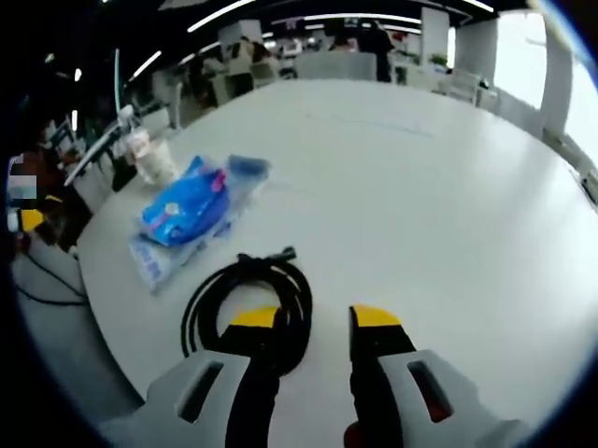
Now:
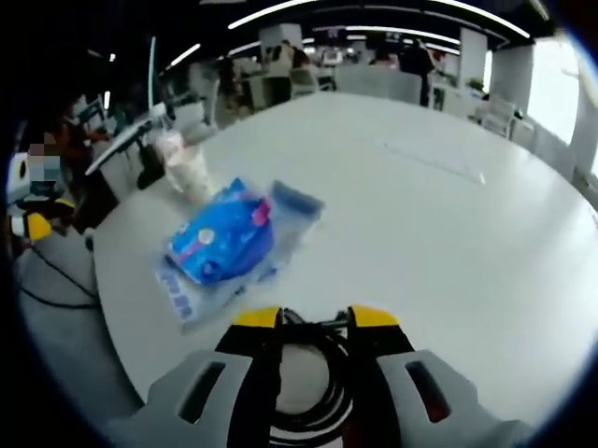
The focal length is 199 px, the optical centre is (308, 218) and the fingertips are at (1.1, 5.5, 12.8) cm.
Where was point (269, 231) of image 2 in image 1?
[225, 195]
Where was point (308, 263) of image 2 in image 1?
[260, 215]
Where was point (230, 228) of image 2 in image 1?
[192, 199]
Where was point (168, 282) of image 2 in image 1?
[142, 253]
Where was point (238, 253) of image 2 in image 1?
[198, 217]
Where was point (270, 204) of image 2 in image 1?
[225, 172]
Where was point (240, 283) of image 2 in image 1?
[200, 239]
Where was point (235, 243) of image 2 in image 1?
[196, 209]
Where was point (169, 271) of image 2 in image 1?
[143, 243]
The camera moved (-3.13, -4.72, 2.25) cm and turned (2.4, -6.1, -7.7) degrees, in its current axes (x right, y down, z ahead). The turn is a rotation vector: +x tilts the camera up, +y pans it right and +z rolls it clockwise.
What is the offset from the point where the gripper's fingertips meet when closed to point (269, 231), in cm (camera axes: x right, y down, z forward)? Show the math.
In image 1: (225, 195)
Lens distortion: too large to triangulate
Depth ≈ 22.6 cm
Right of the camera = (x - centre x) · depth / focal length = (269 - 308) · 22.6 / 199 = -4.4 cm
Down from the camera = (y - centre y) · depth / focal length = (231 - 218) · 22.6 / 199 = 1.5 cm
From the fingertips = (right, down, depth) - fingertips = (-4.4, 1.5, 22.6) - (1.1, 5.5, 12.8) = (-5.5, -4.0, 9.8) cm
Between the fingers? no
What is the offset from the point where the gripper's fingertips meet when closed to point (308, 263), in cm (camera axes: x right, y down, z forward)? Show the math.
In image 1: (260, 215)
Lens distortion: small
With the camera's turn undone = (260, 215) rotated by (-2.4, 6.1, 7.7) degrees = (282, 218)
Shift in y = 218 - 263 = -45 px
Pixels from centre = 218 - 218 = 0 px
Depth = (focal length · move down - pixels from centre · move ahead) / shift = (199 · (-4.72) - 0 · 2.25) / (-45) = (-939.28 - 0) / (-45) = -939.28 / (-45) = 20.9 cm
Right of the camera = (x - centre x) · depth / focal length = (308 - 308) · 20.9 / 199 = 0.0 cm
Down from the camera = (y - centre y) · depth / focal length = (263 - 218) · 20.9 / 199 = 4.7 cm
From the fingertips = (right, down, depth) - fingertips = (0.0, 4.7, 20.9) - (1.1, 5.5, 12.8) = (-1.1, -0.8, 8.1) cm
Between the fingers? no
